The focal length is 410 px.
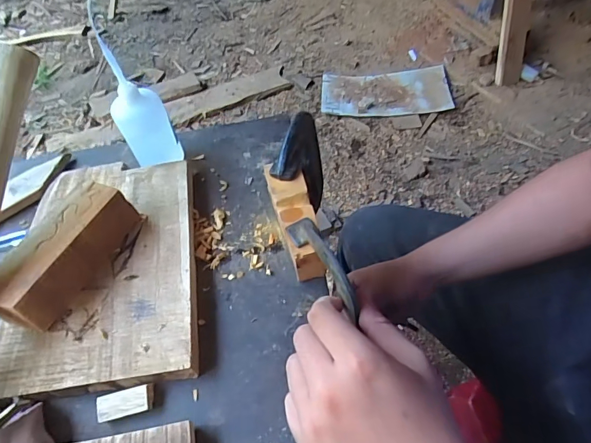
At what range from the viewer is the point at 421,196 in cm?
137.5

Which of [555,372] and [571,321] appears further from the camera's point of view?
[571,321]

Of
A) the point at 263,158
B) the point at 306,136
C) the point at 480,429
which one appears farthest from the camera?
the point at 480,429

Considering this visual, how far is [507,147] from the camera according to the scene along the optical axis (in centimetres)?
146.7

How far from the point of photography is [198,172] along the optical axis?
431 mm

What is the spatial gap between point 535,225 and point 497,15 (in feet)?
5.040

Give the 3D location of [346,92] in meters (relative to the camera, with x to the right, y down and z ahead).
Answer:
(0.222, -0.565, 1.793)

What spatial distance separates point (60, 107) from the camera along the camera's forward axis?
1.991 meters

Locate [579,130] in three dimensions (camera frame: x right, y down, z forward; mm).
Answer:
(989, -317, 1419)

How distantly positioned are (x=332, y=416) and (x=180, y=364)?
119 mm

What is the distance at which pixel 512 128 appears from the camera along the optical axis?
1.523m

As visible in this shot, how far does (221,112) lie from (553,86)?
4.430ft

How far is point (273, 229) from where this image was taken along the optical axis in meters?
0.376

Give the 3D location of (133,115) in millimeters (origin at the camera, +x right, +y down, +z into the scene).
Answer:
(-152, -100, 383)

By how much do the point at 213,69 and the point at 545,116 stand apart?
1511 mm

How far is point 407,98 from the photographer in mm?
1726

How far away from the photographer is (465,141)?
1529 millimetres

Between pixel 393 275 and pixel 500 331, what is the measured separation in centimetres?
15.3

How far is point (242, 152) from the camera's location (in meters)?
0.446

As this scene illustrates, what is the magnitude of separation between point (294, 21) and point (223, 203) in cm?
218.5

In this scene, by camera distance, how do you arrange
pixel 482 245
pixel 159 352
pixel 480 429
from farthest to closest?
pixel 480 429 > pixel 482 245 > pixel 159 352

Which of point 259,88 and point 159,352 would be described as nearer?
point 159,352
